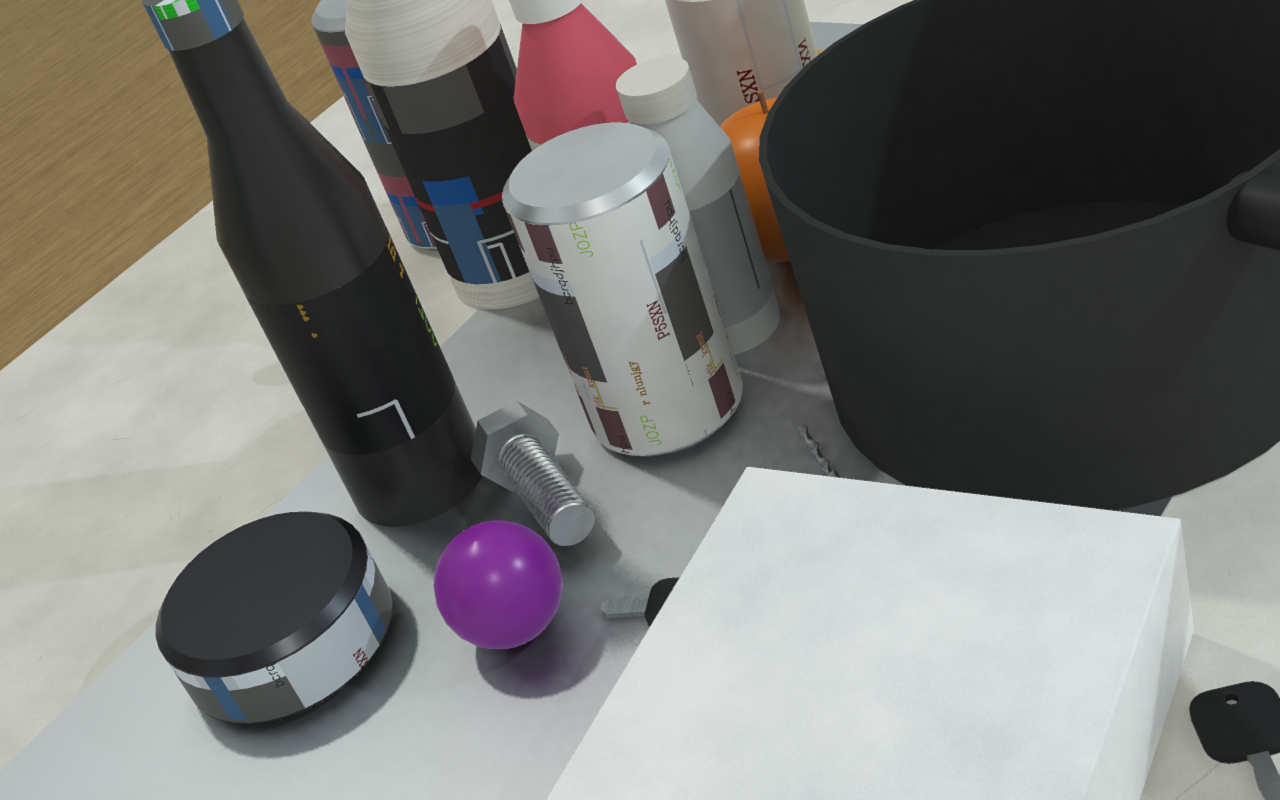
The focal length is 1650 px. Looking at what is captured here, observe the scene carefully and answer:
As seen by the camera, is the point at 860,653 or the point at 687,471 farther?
the point at 687,471

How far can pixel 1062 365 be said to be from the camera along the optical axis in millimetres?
535

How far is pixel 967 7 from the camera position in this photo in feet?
2.183

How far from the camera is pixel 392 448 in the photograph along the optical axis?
0.656 metres

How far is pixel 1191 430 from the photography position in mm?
555

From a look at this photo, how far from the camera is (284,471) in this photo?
73.7 centimetres

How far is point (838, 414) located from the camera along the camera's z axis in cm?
64.6

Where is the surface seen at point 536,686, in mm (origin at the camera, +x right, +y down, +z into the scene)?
(-37, 102, 586)

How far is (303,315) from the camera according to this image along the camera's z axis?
2.021ft

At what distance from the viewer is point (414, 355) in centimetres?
64.5

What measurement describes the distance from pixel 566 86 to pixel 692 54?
0.110m

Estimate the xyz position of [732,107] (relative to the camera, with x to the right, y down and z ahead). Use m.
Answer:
(0.044, -0.138, 0.778)

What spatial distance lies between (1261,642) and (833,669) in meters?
0.139

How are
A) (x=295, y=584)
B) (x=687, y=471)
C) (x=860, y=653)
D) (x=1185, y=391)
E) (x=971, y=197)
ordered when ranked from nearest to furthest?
(x=860, y=653) → (x=1185, y=391) → (x=295, y=584) → (x=687, y=471) → (x=971, y=197)

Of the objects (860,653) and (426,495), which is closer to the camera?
(860,653)

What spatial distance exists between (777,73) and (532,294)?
0.155 meters

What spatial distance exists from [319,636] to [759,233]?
0.261 meters

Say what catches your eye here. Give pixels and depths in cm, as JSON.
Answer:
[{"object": "bottle", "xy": [322, 277], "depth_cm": 60.8}, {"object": "key", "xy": [1241, 729], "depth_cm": 48.7}]
